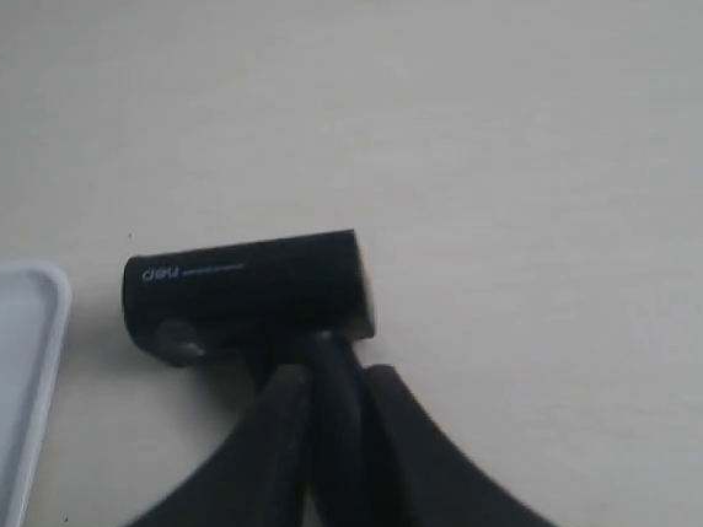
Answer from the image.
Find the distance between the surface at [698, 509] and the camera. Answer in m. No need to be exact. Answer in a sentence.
The camera sees the surface at [698, 509] at a depth of 0.22 m.

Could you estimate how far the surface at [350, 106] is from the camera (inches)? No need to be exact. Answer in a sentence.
The surface at [350, 106] lies at roughly 13 in from the camera.

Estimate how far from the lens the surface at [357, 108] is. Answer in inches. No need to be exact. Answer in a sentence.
Relative to the camera, the surface at [357, 108] sits at a depth of 13 in.

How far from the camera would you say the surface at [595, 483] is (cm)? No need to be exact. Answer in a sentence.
The surface at [595, 483] sits 23 cm from the camera.

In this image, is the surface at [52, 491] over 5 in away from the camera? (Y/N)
Y

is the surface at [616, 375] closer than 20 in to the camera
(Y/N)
Y

